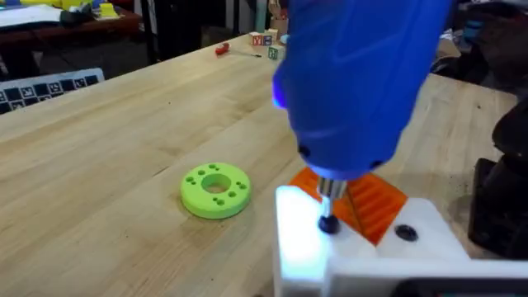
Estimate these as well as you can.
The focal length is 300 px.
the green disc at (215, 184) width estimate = 8.5 centimetres
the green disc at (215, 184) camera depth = 40.4 centimetres
